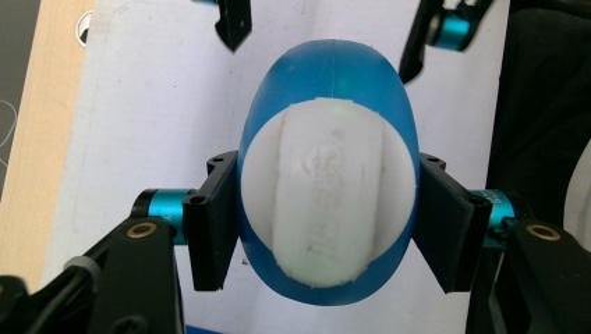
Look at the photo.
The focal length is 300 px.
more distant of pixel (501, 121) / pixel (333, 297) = Pixel (501, 121).
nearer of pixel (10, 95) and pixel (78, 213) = Pixel (78, 213).
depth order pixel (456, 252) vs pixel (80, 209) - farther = Pixel (80, 209).
